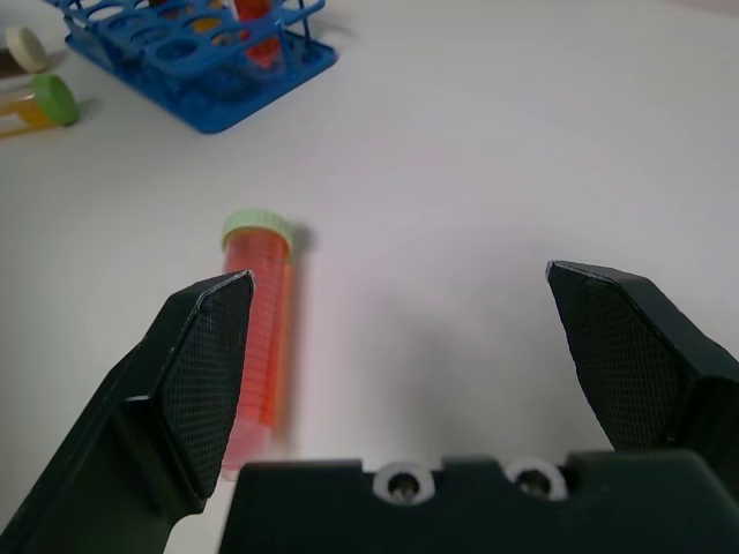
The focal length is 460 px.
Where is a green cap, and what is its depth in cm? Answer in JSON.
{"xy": [54, 98], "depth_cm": 31.8}
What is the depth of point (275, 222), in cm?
21.4
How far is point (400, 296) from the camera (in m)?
0.201
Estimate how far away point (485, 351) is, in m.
0.177
